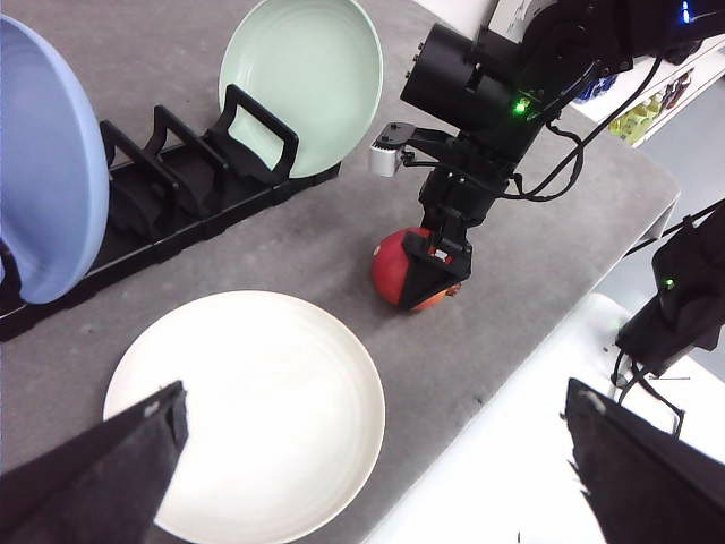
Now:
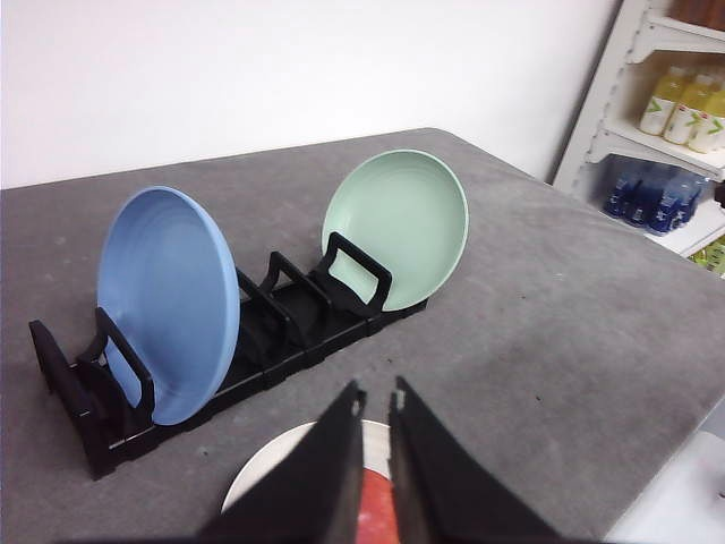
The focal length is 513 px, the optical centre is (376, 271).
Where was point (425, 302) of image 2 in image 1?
[337, 167]
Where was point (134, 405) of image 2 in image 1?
[0, 282]
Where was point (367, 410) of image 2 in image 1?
[273, 284]
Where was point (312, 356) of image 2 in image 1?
[210, 227]
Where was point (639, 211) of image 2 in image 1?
hidden
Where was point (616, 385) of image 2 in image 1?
[521, 252]
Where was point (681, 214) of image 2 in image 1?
[602, 81]
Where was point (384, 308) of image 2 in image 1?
[291, 175]
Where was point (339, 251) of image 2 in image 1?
[239, 107]
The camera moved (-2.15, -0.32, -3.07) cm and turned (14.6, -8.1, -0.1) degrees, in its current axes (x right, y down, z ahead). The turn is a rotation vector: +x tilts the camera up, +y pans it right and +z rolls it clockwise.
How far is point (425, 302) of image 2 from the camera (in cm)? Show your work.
Match in image 1: (337, 167)
Lens distortion: small
Without the rotation = (337, 167) rotated by (-14.6, 8.1, 0.1) degrees = (410, 299)
Shift in x = 410 − 425 = -15 px
Pixels from centre = 410 − 376 = 34 px
Depth = (focal length × move right − pixels from centre × move ahead) ÷ shift = (513 × (-2.15) − 34 × (-3.07)) ÷ (-15) = (-1102.95 − (-104.38)) ÷ (-15) = -998.57 ÷ (-15) = 66.6 cm
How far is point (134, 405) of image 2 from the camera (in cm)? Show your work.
Match in image 1: (0, 282)
Lens distortion: small
Without the rotation = (0, 282) rotated by (-14.6, 8.1, 0.1) degrees = (91, 409)
Shift in x = 91 − 134 = -43 px
Pixels from centre = 91 − 376 = -285 px
Depth = (focal length × move right − pixels from centre × move ahead) ÷ shift = (513 × (-2.15) − (-285) × (-3.07)) ÷ (-43) = (-1102.95 − 874.95) ÷ (-43) = -1977.9 ÷ (-43) = 46.0 cm
